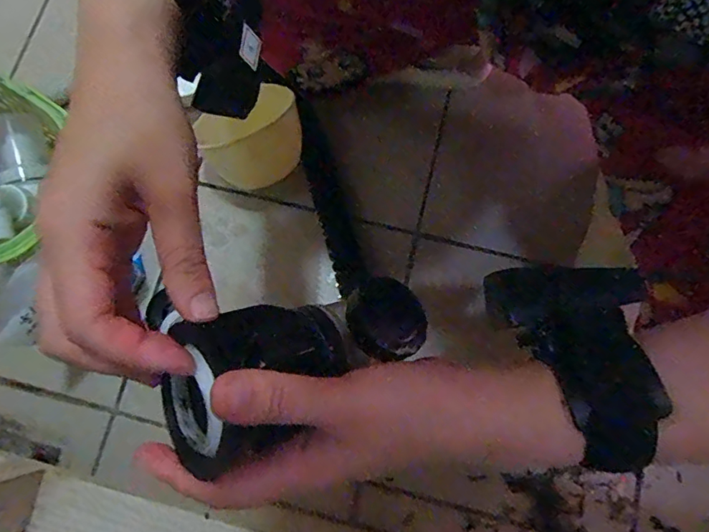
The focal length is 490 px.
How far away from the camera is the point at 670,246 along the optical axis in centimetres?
31.5

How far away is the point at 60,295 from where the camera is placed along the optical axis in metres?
0.175

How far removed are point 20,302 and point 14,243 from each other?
79 mm

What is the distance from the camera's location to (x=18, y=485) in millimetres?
409

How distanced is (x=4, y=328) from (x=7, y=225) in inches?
4.16

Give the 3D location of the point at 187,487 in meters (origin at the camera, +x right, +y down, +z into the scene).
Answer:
(-0.074, 0.098, 0.212)

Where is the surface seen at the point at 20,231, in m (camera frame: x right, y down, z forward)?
(-0.343, -0.036, 0.487)

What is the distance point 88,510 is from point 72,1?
0.692 metres

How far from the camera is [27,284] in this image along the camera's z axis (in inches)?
17.18

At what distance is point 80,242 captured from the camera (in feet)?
0.575

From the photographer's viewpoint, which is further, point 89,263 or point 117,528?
point 117,528

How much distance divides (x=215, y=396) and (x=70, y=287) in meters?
0.067

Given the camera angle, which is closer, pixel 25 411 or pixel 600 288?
pixel 600 288

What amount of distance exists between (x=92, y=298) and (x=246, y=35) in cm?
16.1

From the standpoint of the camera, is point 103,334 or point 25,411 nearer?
point 103,334

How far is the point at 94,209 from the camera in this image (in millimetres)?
178

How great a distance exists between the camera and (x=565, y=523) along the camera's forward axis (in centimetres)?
55.1

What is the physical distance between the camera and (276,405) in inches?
7.09

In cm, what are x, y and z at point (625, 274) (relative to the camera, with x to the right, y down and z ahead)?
(17.9, 0.5, 33.1)

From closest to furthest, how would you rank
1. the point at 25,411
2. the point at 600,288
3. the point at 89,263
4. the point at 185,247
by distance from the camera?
1. the point at 89,263
2. the point at 185,247
3. the point at 600,288
4. the point at 25,411

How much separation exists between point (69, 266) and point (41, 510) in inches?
15.79

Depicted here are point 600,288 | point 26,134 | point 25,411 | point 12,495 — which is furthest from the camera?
point 25,411

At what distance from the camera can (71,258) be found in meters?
0.174
